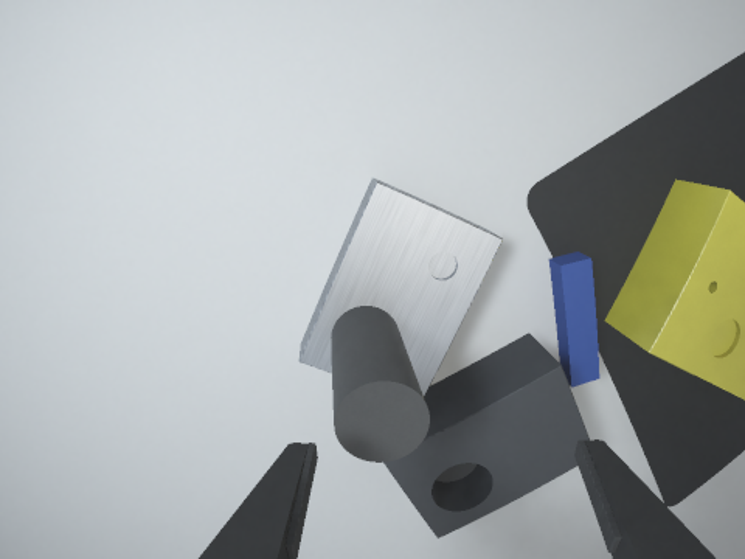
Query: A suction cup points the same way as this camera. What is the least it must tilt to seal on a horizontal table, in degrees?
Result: 16 deg
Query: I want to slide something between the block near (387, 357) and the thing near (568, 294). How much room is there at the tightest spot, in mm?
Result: 34 millimeters
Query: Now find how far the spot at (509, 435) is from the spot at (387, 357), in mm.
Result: 88 millimeters
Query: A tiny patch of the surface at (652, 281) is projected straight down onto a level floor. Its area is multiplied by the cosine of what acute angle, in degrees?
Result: 90 deg
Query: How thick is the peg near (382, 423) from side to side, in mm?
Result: 29 millimeters
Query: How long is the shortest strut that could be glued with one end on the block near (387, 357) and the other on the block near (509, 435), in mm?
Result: 5 millimeters
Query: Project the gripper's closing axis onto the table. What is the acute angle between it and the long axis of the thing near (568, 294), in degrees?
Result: 78 deg
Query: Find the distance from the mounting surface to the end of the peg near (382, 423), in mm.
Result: 69 millimeters
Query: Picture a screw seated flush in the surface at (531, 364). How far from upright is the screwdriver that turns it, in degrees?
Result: 90 deg
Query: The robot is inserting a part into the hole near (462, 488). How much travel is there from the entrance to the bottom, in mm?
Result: 24 millimeters
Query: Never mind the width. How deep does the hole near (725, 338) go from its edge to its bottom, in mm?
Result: 3 millimeters
